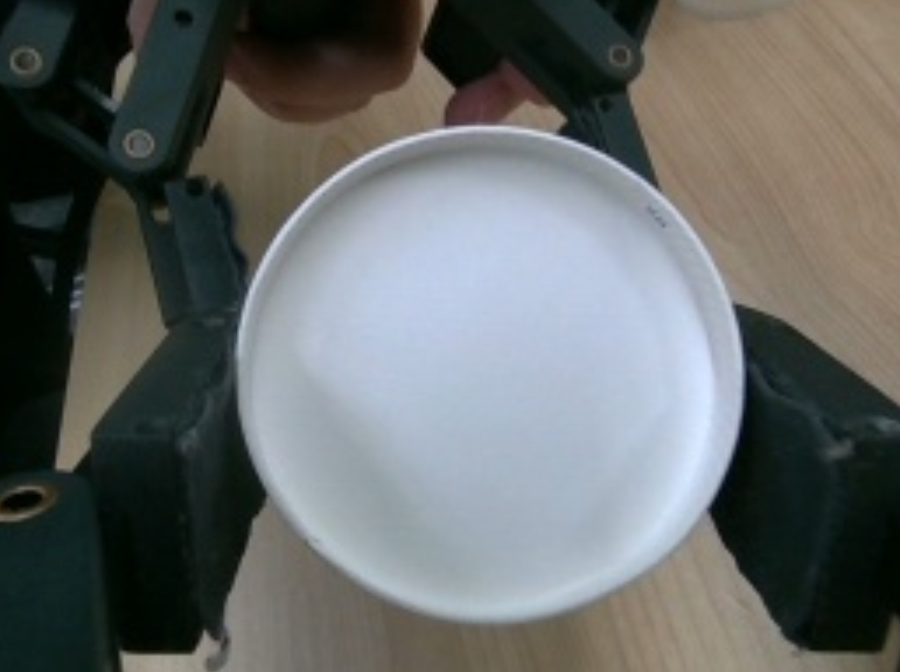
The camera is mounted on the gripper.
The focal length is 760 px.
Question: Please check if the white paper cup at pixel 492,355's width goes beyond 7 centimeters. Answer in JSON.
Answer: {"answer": false}

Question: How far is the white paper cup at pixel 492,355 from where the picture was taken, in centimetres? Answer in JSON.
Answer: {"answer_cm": 7.9}

